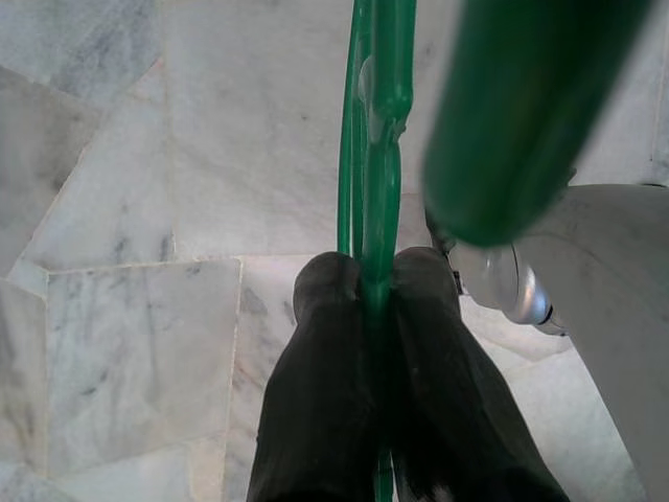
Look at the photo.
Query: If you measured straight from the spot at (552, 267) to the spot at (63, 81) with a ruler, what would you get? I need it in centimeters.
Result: Close to 69.2 cm.
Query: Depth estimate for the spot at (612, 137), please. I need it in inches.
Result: About 23.2 in from the camera.
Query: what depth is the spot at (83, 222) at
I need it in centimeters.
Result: Somewhere near 64.6 cm.
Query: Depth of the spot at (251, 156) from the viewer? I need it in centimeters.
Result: Maybe 61.1 cm.
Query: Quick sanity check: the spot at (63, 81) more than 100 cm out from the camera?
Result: no
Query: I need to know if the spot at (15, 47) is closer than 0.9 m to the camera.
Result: yes
